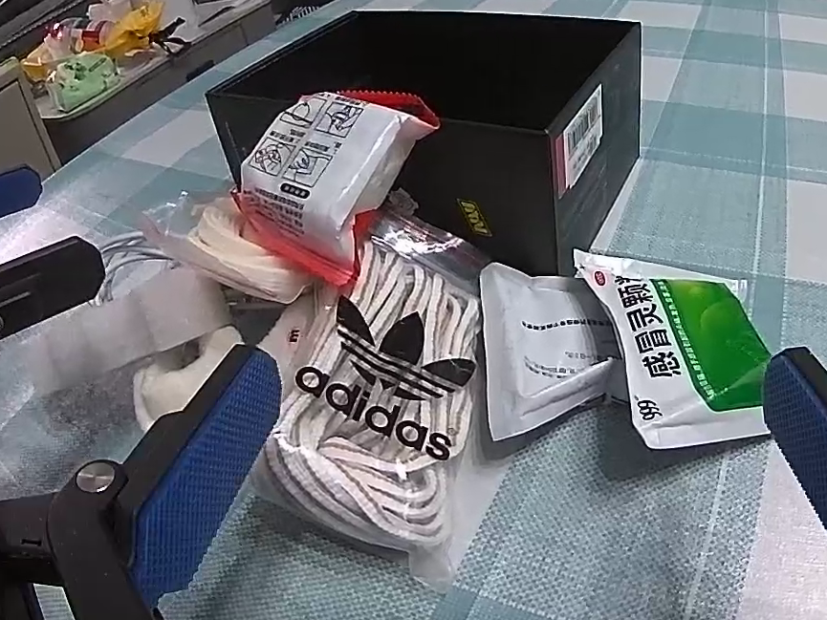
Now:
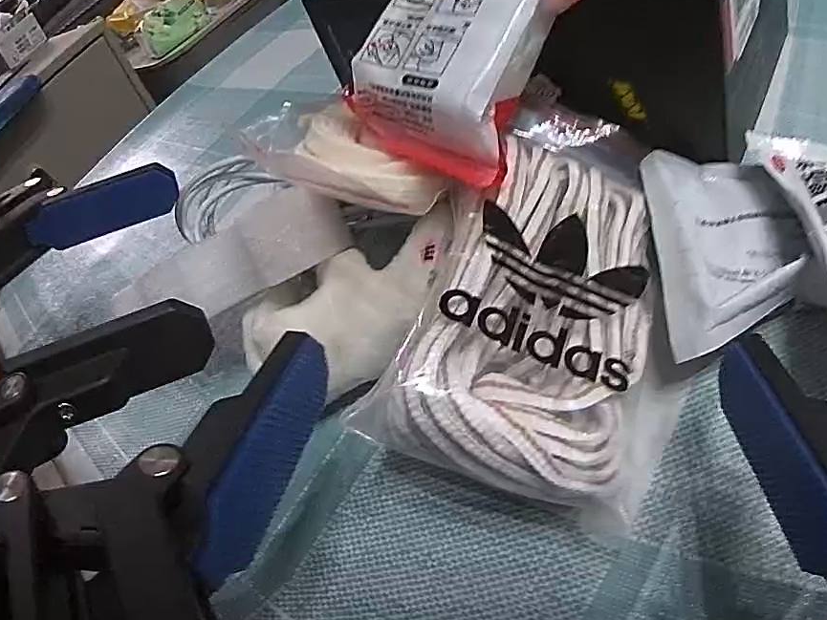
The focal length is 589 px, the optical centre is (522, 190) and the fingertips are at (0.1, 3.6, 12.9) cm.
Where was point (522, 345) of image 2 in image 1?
[361, 417]
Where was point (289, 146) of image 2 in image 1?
[182, 232]
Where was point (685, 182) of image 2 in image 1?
[517, 291]
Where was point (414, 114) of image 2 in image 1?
[288, 217]
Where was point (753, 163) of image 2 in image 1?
[578, 277]
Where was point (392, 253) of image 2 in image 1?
[264, 333]
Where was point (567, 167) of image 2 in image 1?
[414, 272]
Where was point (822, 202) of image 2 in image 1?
[633, 312]
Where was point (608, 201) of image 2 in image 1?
[446, 303]
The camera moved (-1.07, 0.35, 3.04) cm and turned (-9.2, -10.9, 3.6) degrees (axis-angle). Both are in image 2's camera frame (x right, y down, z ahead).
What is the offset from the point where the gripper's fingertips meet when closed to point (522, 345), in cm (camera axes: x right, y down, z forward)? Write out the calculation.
In image 1: (361, 417)
Lens distortion: too large to triangulate
Depth ≈ 12.4 cm
Right of the camera = (x - centre x) × depth / focal length = (522 - 522) × 12.4 / 589 = 0.0 cm
Down from the camera = (y - centre y) × depth / focal length = (345 - 190) × 12.4 / 589 = 3.3 cm
From the fingertips = (right, down, depth) - fingertips = (0.0, 3.3, 12.4) - (0.1, 3.6, 12.9) = (-0.1, -0.3, -0.5) cm
Between the fingers? yes
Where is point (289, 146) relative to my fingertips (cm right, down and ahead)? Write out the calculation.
In image 1: (182, 232)
Lens distortion: too large to triangulate
Depth ≈ 16.7 cm
Right of the camera ≈ -7.0 cm
Down from the camera ≈ -1.3 cm
From the fingertips = (right, down, depth) - fingertips = (-7.0, -1.3, 16.7) - (0.1, 3.6, 12.9) = (-7.1, -4.9, 3.8) cm
Between the fingers? no
